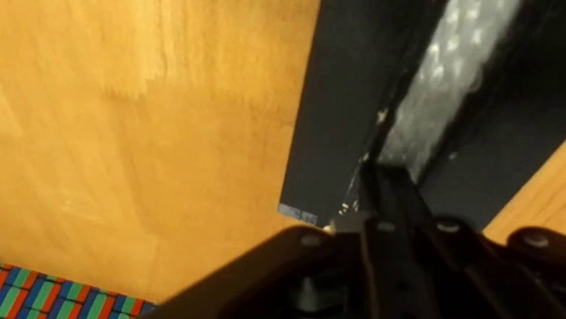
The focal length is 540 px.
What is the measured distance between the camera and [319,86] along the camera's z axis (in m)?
0.135

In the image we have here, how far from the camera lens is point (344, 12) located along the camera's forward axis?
0.378 ft

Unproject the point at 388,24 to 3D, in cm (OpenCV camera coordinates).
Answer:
(2.3, -2.9, 11.5)

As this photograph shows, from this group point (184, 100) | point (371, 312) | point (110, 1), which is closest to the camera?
point (371, 312)

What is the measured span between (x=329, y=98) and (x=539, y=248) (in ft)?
0.197

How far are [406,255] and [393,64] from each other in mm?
44

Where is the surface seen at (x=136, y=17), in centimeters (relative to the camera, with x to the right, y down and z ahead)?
(-5.7, -5.5, 20.7)

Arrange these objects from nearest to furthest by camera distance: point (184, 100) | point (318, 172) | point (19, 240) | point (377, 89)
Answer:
1. point (377, 89)
2. point (318, 172)
3. point (184, 100)
4. point (19, 240)

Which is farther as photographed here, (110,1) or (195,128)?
(195,128)

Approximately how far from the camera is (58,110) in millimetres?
270

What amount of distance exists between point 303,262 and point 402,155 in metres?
0.059

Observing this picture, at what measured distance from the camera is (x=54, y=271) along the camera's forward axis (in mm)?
467

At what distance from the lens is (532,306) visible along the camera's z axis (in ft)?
0.298

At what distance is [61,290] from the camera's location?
2.510 feet

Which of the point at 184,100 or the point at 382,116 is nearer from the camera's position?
the point at 382,116

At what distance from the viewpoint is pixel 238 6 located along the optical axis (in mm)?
192

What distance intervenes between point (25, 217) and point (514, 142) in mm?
351

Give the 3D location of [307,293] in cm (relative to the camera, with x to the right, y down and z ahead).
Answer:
(0.5, 3.0, 11.9)

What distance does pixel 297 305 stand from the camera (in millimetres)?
122

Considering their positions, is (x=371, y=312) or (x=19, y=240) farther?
(x=19, y=240)

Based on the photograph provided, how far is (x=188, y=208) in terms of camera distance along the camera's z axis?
0.323m

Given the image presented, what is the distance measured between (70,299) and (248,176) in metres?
0.586

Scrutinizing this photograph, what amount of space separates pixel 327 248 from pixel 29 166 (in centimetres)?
26.2
